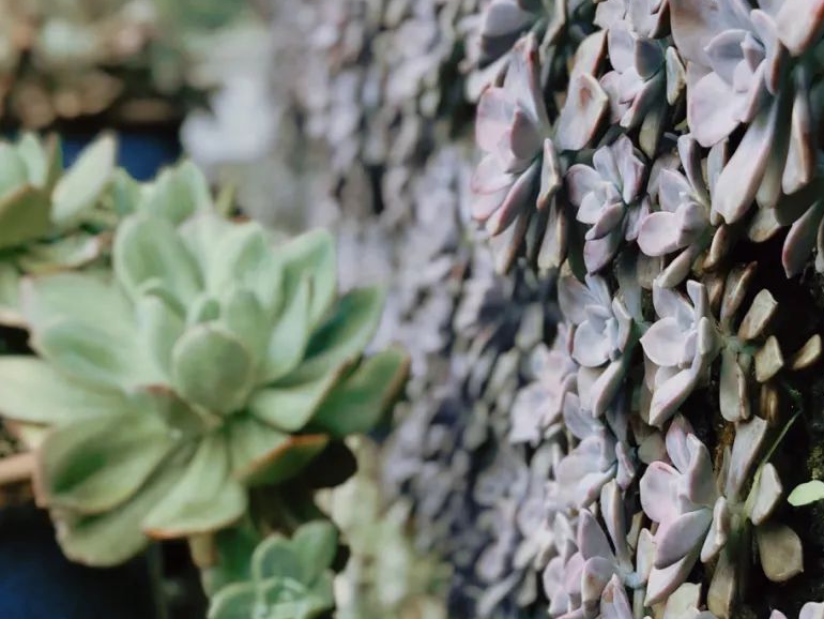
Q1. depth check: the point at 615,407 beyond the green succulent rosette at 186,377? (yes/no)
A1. No.

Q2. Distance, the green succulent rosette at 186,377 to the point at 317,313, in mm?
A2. About 60 millimetres.

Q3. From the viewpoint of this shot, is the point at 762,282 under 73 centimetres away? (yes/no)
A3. Yes.

